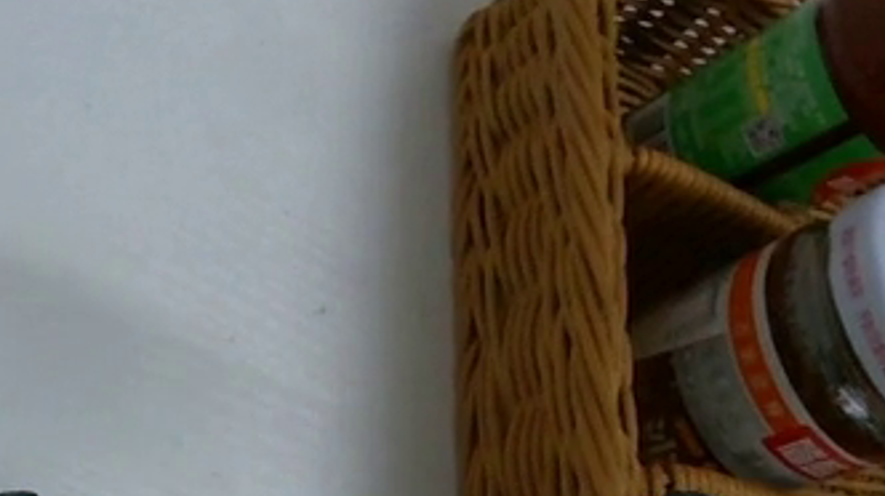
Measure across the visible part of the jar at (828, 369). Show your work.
Actual size ≈ 5.8 cm
Endpoints: (789, 235), (858, 471)
Apparent size = √((858 − 789)² + (471 − 235)²) = 246 px
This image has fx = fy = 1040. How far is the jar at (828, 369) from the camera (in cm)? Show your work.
Depth = focal length × actual size / apparent size = 1040 × 5.8 / 246 = 24.5 cm
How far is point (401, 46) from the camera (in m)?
0.316
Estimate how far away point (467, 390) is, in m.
0.278
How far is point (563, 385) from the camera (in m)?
0.236
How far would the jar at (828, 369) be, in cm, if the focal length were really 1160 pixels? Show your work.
Depth = focal length × actual size / apparent size = 1160 × 5.8 / 246 = 27.3 cm
